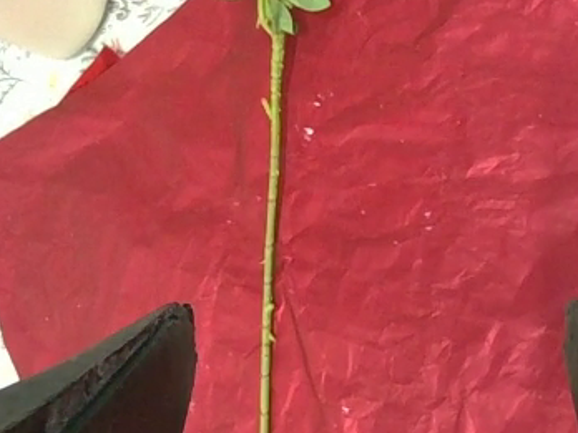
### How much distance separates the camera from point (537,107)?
34.3cm.

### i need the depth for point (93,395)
10.2cm.

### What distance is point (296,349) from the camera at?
41.6cm.

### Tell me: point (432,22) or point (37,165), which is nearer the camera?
Point (432,22).

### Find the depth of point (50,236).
56.9cm.

